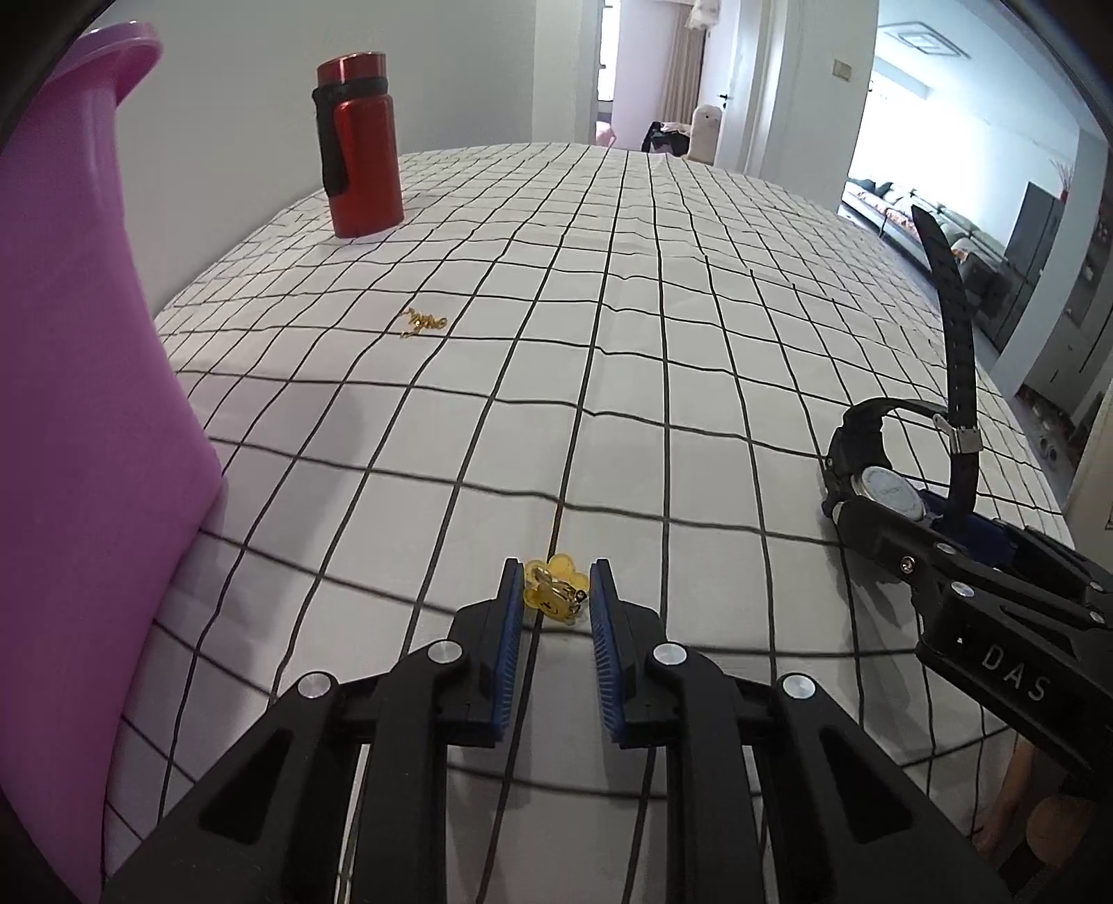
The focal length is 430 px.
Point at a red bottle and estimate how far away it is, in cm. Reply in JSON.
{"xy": [359, 142], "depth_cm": 25.9}
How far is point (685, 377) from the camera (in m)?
0.20
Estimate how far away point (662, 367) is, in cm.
20.4
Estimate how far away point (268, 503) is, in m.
0.14
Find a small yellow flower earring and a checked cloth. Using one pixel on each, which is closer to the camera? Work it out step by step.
Small yellow flower earring: pixel (555, 587), depth ≈ 12.2 cm
Checked cloth: pixel (627, 348), depth ≈ 21.3 cm
Comparison: 12.2 < 21.3
Answer: small yellow flower earring
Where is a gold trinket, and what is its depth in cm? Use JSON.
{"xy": [421, 322], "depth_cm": 22.3}
